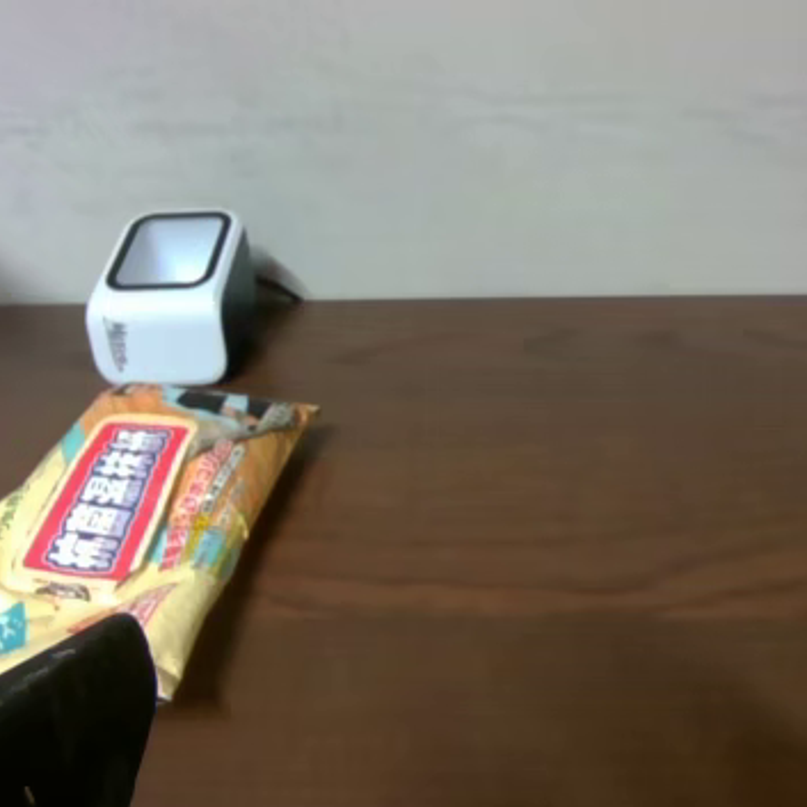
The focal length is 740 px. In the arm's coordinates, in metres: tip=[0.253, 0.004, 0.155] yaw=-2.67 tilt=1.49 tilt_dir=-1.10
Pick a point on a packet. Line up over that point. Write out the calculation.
Packet: pixel (115, 536)
Going straight down, the gripper lands: below the picture
Offset right in the picture ≈ -0.169 m
Offset up in the picture ≈ 0.172 m
Picture right, in the arm's axes = (cos(yaw), sin(yaw)) = (cos(-2.67), sin(-2.67)) = (-0.891, -0.454)
Picture up, in the arm's axes = (-sin(yaw), cos(yaw)) = (0.454, -0.891)
Move = offset right × picture right + offset up × picture up = -0.169 × (-0.891, -0.454) + 0.172 × (0.454, -0.891) = (0.229, -0.077) m
Goal = tip + move = (0.253, 0.004) + (0.229, -0.077) = (0.482, -0.073) m
Distance to move = √(0.229² + (-0.077)²) = 0.242 m
Lined up before moving (within 0.02 m)? 0.242 ≥ 0.02, so no
